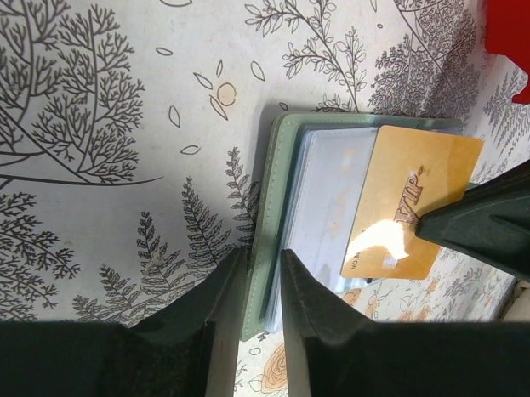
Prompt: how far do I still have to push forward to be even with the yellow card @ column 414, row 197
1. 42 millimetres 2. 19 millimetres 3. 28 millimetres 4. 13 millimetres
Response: 1

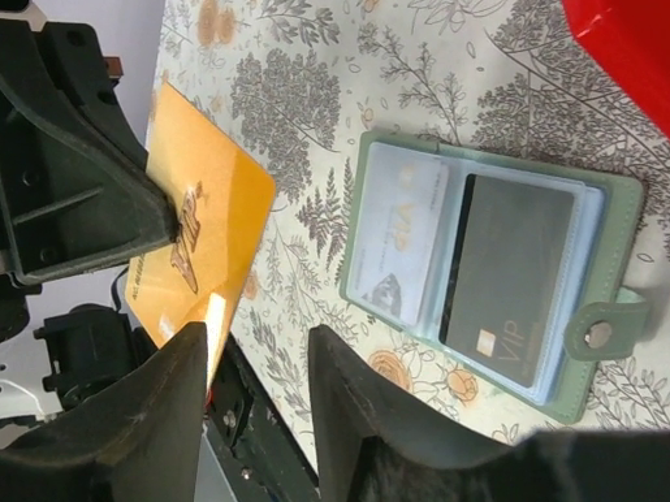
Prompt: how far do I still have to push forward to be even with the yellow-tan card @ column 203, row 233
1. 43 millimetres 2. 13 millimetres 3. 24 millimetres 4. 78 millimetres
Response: 3

